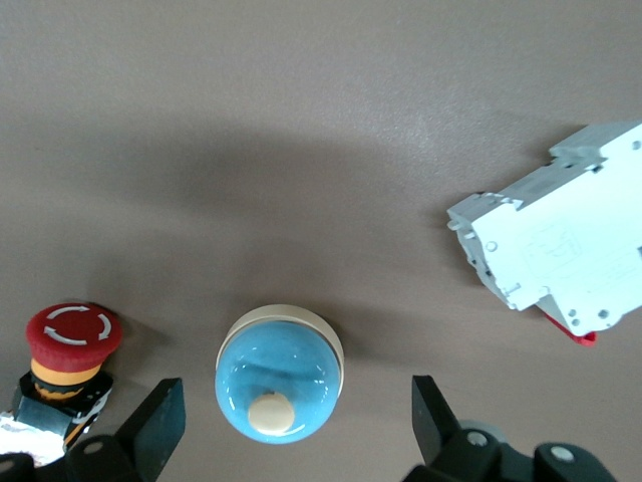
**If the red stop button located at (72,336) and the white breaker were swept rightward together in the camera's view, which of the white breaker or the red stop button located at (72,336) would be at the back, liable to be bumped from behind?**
the red stop button

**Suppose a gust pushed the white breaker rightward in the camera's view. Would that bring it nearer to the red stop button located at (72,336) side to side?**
no

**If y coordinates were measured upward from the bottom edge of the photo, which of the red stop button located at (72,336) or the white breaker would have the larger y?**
the white breaker

